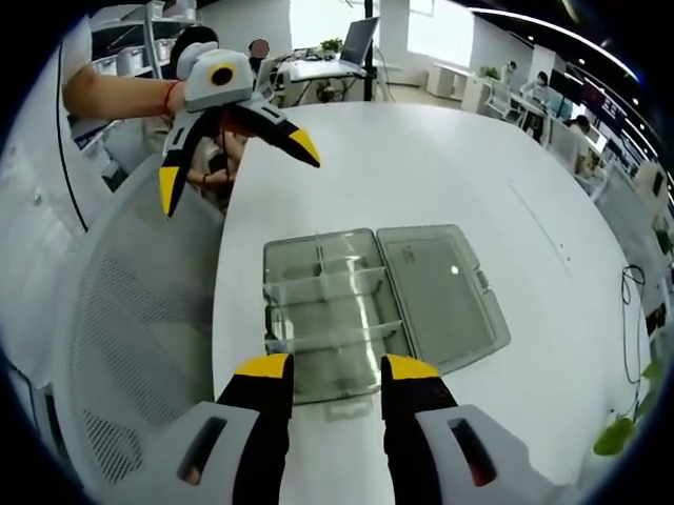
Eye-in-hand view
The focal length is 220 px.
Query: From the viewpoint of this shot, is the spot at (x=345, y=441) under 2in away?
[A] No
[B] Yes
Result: A
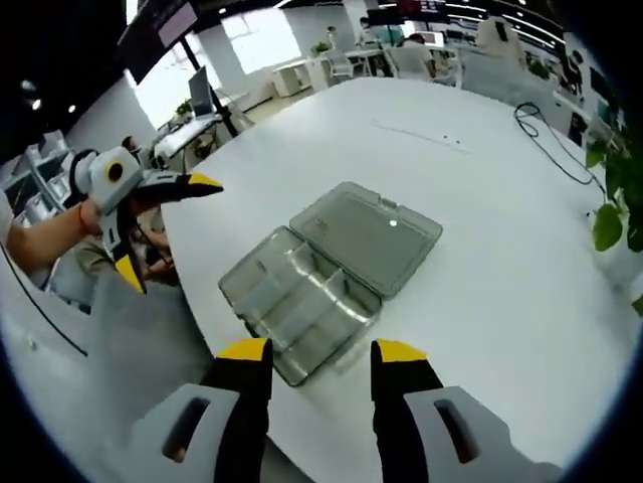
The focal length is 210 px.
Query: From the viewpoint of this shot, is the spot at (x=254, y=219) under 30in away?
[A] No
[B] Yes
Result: B
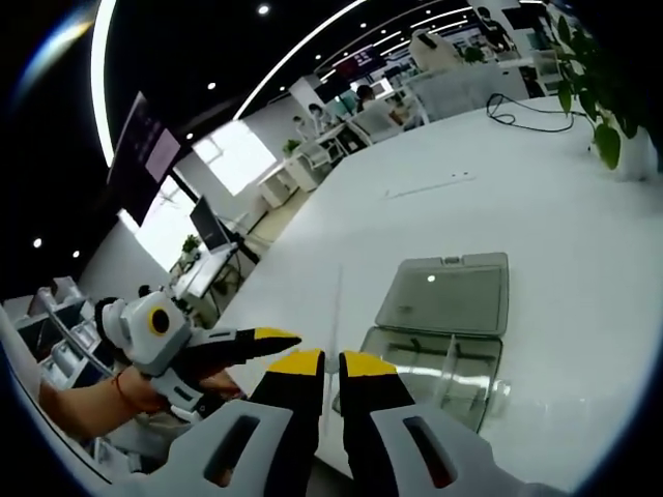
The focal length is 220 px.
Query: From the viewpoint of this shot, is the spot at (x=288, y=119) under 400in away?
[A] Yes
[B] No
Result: A
